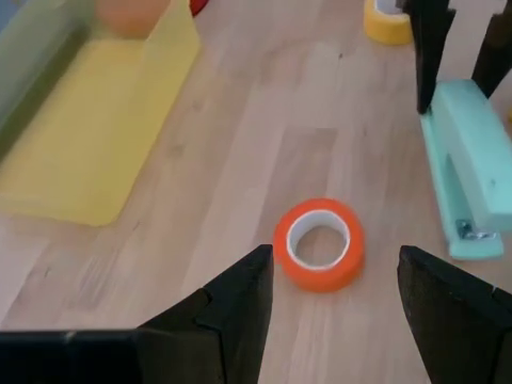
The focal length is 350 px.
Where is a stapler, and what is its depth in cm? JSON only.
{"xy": [486, 202], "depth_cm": 17.3}
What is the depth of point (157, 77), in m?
0.32
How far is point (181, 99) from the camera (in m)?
0.36
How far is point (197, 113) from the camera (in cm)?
34.2
